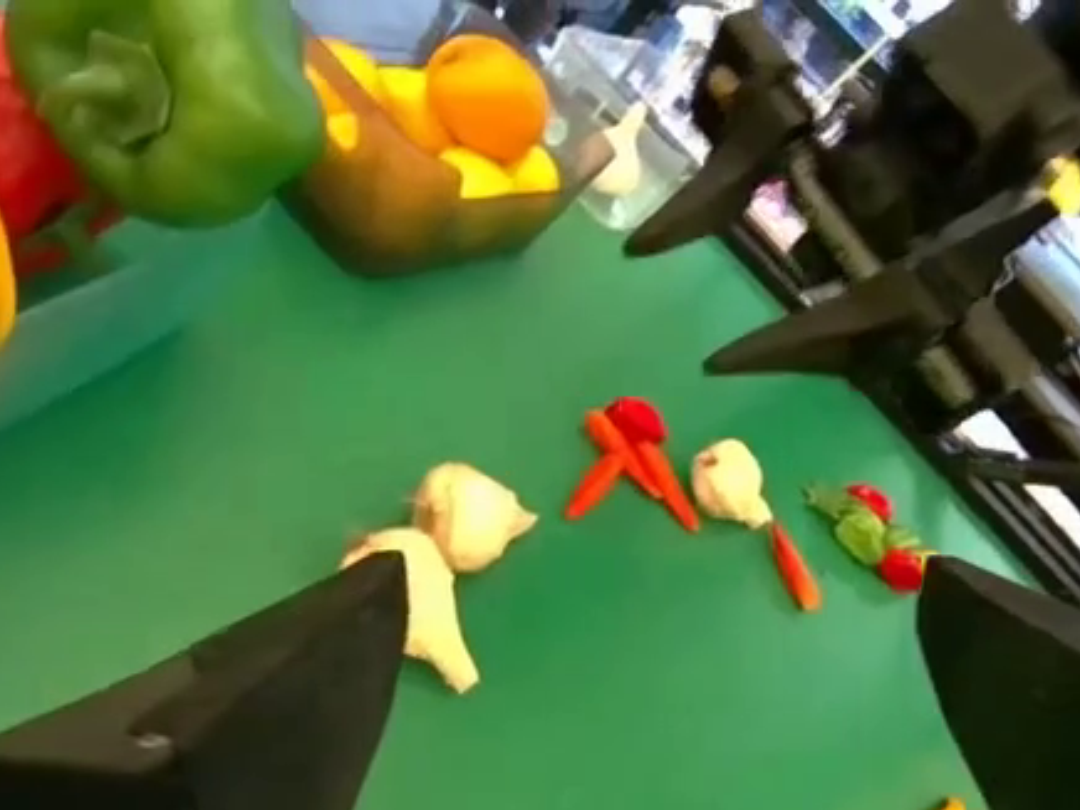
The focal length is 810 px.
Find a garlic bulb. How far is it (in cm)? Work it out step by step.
Pixel: (724, 474)
Edge pixels: (718, 444), (736, 521)
Size in pixels = sqrt((736 - 718)**2 + (521 - 444)**2) = 79 px
Real size ~ 4.5 cm
Distance = focal length * real size / size in pixels = 810 * 4.5 / 79 = 46.1 cm
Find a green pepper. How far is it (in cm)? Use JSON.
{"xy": [164, 82], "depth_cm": 21.2}
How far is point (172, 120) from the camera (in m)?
0.214
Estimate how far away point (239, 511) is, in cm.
28.2
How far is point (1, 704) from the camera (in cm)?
20.7
